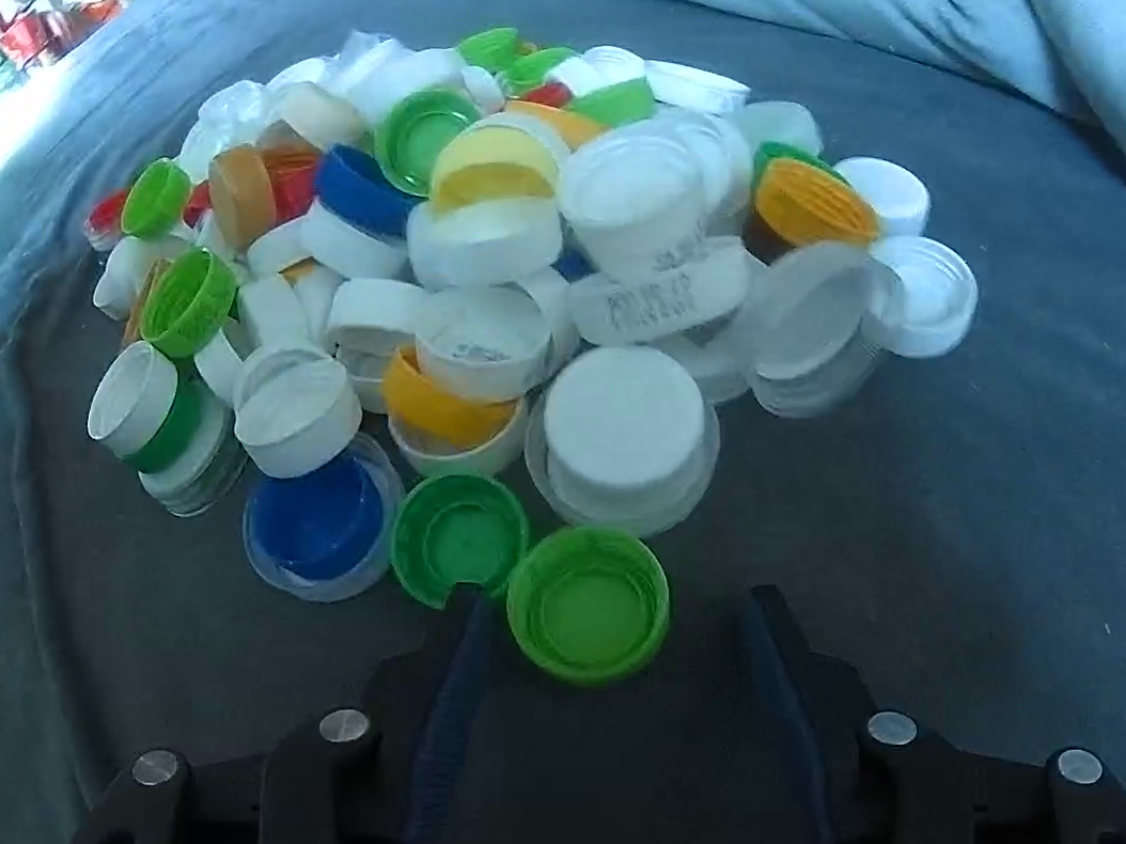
For a two-finger grasp, how wide is the light-green cap? Use inches. Reply in plain English.
Answer:
About 1.1 inches.
Let me know the depth of the bed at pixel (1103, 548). Use inches. Reply in plain English.
Answer:
4.4 inches.
camera to the light-green cap distance pls
Use inches. Reply in plain English.
Answer:
The light-green cap sits about 4.5 inches away.
Please determine how far apart the light-green cap at pixel (590, 618) and the bed are. Use inches. Reply in plain English.
Answer:
roughly 4.4 inches
